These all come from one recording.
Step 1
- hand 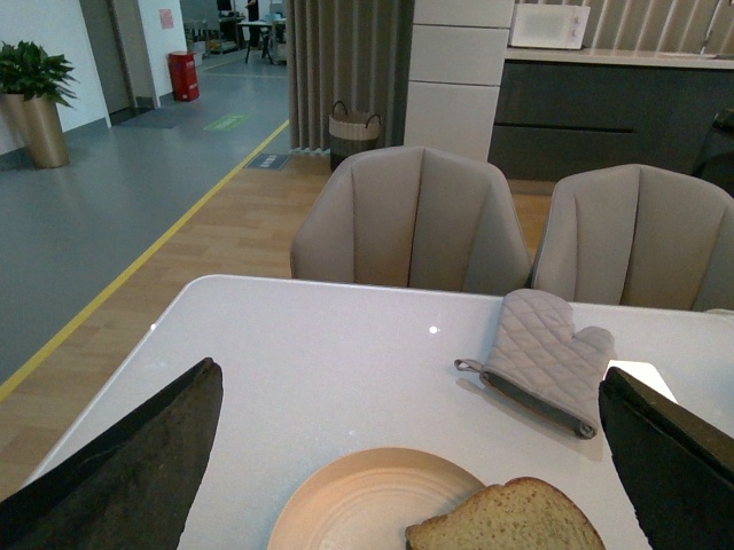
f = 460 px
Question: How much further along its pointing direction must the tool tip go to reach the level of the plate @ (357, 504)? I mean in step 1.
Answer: roughly 19.6 centimeters

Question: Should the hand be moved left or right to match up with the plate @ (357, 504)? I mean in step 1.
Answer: left

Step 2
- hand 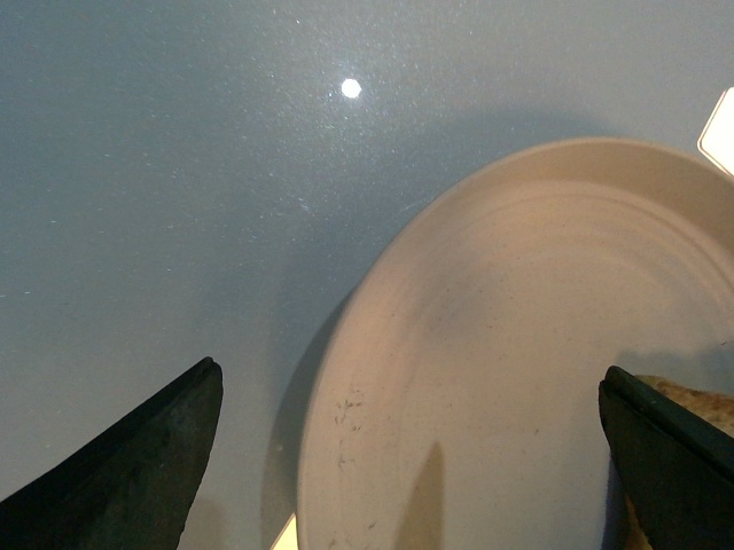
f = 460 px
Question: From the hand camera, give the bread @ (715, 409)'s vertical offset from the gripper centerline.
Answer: down by 4.7 centimeters

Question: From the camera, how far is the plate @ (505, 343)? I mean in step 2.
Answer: roughly 16.3 centimeters

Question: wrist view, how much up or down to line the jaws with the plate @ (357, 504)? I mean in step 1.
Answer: down by 33.7 centimeters

